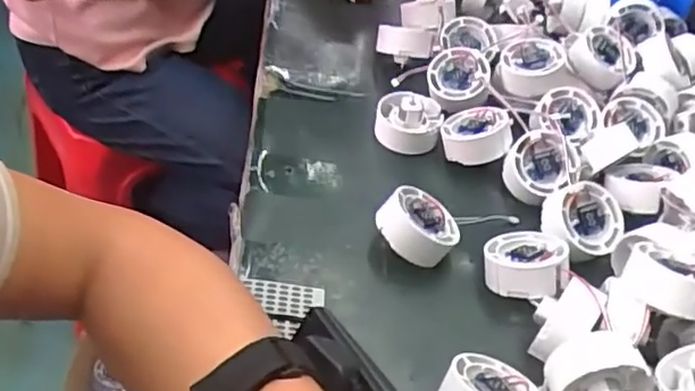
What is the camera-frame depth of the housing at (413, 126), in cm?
56.6
